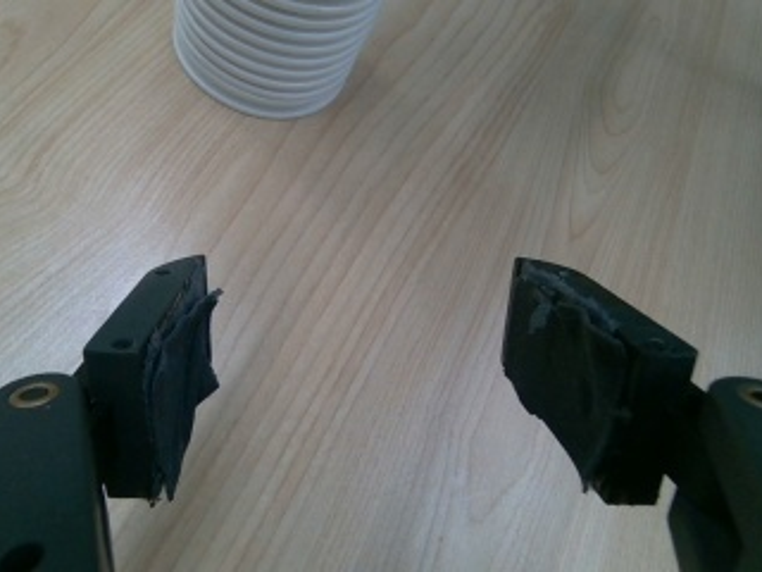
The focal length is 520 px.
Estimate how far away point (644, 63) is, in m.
0.291
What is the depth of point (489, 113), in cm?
23.6
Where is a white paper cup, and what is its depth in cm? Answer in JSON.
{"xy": [267, 51], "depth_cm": 17.3}
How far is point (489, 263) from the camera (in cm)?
20.2
